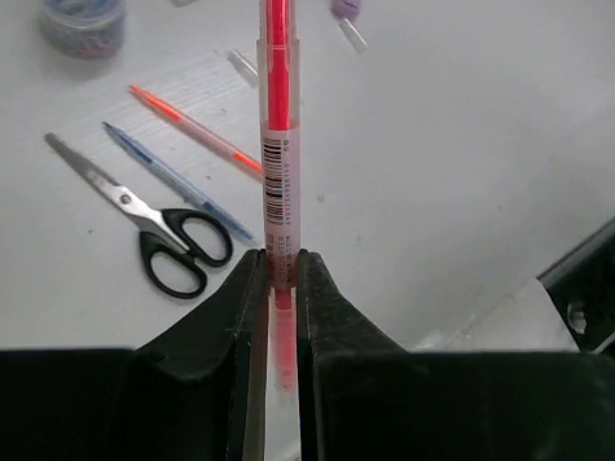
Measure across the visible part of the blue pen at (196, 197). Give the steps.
True span ≈ 14.4 cm
Edge pixels: (102, 124), (255, 243)
Span in the image = √((255 - 102)² + (243 - 124)²) = 194 px
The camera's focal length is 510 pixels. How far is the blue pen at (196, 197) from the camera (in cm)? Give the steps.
Distance from the camera = focal length · true span / span in the image = 510 · 14.4 / 194 = 37.9 cm
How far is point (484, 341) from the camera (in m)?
0.437
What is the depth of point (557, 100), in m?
0.527
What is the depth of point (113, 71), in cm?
38.2
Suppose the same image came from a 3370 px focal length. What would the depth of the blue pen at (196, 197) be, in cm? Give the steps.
Distance from the camera = focal length · true span / span in the image = 3370 · 14.4 / 194 = 250.1 cm
